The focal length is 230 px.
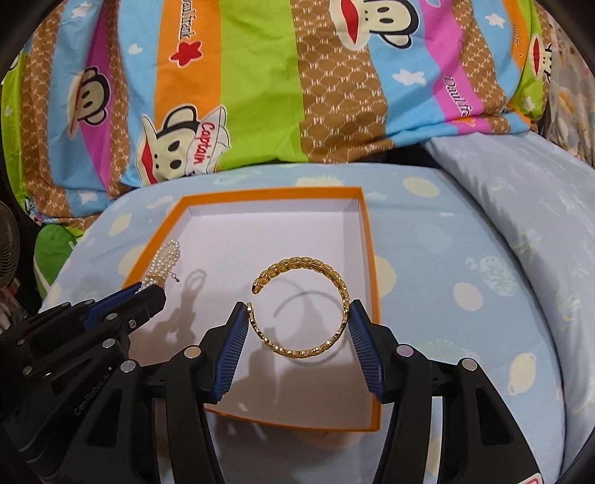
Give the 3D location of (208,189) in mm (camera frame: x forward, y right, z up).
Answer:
(310, -131, 89)

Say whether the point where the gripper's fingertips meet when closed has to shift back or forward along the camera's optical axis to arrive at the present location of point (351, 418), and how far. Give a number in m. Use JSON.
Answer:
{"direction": "back", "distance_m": 0.019}

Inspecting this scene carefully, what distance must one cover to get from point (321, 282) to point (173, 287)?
138 millimetres

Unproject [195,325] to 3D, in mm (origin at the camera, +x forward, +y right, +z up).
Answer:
(166, -84, -60)

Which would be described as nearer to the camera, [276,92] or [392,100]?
[392,100]

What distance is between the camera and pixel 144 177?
0.384 metres

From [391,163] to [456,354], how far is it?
0.321m

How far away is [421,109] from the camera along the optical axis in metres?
0.316

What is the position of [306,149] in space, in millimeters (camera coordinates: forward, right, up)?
(340, 12, 159)

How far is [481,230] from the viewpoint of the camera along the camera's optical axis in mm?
203

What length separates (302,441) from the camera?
10.3cm

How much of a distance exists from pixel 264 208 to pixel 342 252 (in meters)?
0.101

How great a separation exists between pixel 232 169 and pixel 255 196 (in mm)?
144

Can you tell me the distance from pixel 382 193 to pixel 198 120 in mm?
343

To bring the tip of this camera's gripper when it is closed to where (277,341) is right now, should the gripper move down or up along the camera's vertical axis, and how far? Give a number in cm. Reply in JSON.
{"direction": "down", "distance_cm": 2.7}

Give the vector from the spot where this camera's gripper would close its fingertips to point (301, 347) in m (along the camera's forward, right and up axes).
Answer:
(0.018, 0.000, -0.029)

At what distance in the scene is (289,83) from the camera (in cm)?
32.6

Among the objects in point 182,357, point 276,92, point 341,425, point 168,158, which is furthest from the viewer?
point 168,158

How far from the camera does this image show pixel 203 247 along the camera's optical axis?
227 mm

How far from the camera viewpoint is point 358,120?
314mm

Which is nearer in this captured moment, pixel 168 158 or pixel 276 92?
pixel 276 92

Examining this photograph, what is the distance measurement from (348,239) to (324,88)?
30.2 centimetres

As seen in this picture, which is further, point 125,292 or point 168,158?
point 168,158

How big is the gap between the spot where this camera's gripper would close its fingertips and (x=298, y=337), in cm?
3.4

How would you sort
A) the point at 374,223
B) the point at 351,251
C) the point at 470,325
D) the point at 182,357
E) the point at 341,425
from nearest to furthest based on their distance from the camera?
the point at 182,357 → the point at 341,425 → the point at 470,325 → the point at 351,251 → the point at 374,223

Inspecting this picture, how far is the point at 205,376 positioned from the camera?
0.063m

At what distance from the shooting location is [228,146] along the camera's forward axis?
0.358 m
